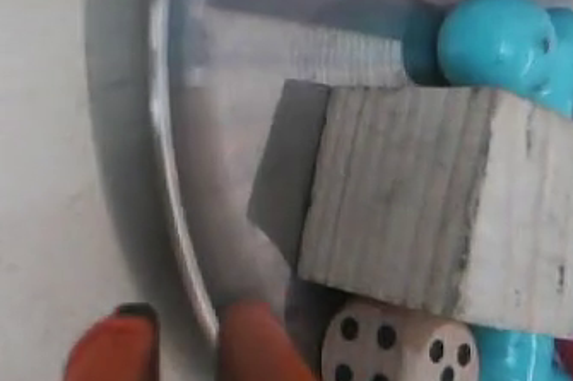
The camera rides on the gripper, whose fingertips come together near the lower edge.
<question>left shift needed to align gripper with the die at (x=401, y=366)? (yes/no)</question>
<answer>no</answer>
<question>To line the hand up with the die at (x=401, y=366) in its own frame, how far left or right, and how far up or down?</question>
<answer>Shift 4.9 cm right and 4.8 cm down.</answer>
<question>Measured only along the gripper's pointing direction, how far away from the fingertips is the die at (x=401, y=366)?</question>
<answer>That'd be 6.8 cm.</answer>
